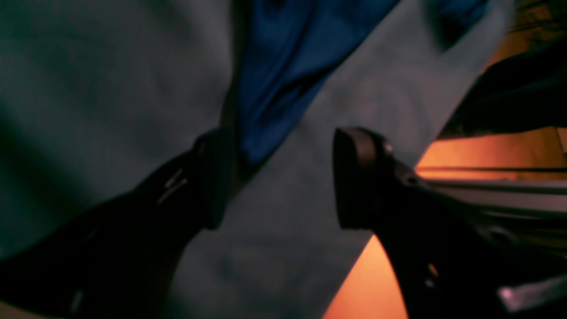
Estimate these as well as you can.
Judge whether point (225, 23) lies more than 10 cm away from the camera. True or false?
true
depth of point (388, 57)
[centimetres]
28.2 cm
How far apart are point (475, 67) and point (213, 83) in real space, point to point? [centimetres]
37.0 cm
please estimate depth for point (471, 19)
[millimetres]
320 mm
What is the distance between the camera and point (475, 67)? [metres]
0.346 m
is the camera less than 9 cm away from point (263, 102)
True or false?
false
